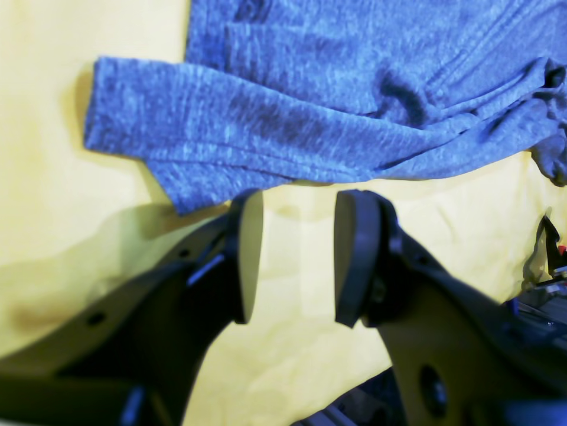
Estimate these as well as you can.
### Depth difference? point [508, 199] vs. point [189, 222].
25.0 centimetres

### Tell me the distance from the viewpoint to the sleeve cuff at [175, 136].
12.1 centimetres

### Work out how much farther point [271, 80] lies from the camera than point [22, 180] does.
2.6 centimetres

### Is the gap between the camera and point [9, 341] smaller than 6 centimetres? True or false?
False

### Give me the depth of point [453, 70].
24.5 centimetres

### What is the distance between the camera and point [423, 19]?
21.4 centimetres

